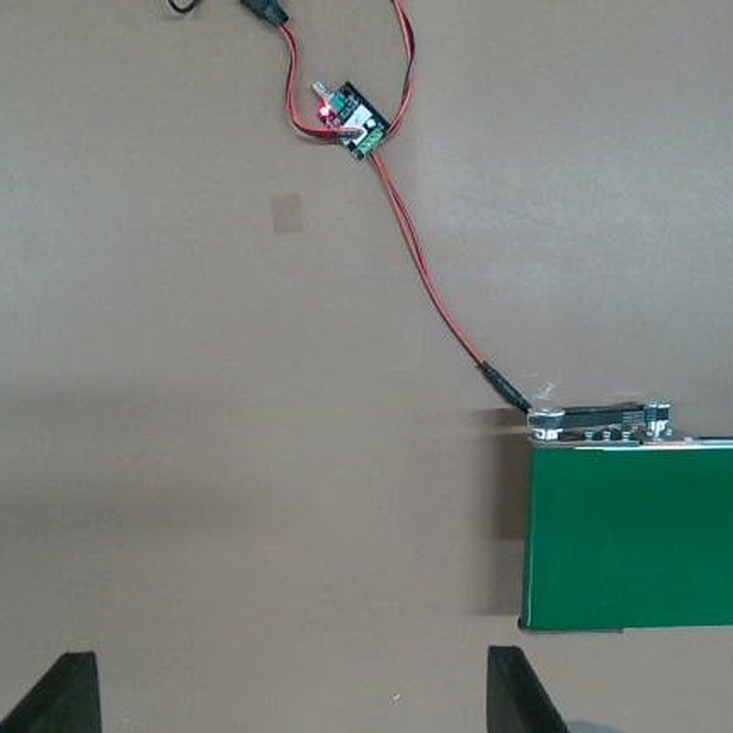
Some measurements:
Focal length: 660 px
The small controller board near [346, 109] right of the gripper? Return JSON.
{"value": true}
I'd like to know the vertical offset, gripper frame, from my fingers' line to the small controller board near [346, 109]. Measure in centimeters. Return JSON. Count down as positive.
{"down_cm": -26.5}
